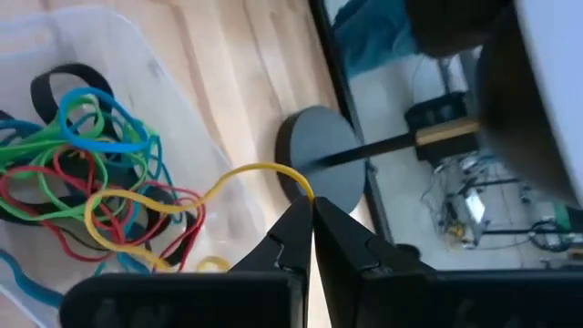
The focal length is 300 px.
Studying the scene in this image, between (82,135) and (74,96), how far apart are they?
0.108ft

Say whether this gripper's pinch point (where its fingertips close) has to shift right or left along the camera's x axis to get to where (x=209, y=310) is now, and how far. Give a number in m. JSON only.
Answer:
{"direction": "left", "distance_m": 0.020}

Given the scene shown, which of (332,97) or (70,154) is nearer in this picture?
(70,154)

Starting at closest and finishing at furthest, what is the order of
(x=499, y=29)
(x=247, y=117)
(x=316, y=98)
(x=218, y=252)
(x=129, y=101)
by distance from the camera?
(x=499, y=29) < (x=129, y=101) < (x=218, y=252) < (x=247, y=117) < (x=316, y=98)

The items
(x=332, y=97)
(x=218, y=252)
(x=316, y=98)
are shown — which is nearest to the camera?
(x=218, y=252)

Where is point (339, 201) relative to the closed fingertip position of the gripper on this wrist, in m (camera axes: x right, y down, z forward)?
(0.053, 0.033, 0.279)

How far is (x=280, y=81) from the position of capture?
15.57 inches

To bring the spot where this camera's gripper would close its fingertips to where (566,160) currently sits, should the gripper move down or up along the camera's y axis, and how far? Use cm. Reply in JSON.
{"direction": "up", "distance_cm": 1.9}

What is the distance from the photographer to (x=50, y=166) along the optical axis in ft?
0.568

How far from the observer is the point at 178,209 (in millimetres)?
223

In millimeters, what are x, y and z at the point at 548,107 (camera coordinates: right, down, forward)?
(152, -32, 172)

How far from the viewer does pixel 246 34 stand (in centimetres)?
37.0

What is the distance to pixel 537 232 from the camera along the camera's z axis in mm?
2882

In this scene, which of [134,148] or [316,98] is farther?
[316,98]

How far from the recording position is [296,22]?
1.453 ft

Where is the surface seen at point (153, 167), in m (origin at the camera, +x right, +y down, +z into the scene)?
(-0.120, 0.004, 0.260)

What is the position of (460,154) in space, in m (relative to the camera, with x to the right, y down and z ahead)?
(1.417, -0.064, 2.458)

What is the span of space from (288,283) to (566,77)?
0.725 ft

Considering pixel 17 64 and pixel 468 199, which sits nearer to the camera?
pixel 17 64

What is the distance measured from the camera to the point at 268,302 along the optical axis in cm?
3.4

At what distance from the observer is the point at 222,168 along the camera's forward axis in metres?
0.312

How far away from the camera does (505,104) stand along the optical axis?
20.6 centimetres

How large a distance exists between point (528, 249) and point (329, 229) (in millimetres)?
3848

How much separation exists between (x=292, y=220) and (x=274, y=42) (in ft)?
1.203

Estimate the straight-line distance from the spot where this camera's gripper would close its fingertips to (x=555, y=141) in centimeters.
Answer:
16.0

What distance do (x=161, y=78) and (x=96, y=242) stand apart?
15.6 cm

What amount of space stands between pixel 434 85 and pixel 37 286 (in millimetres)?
3589
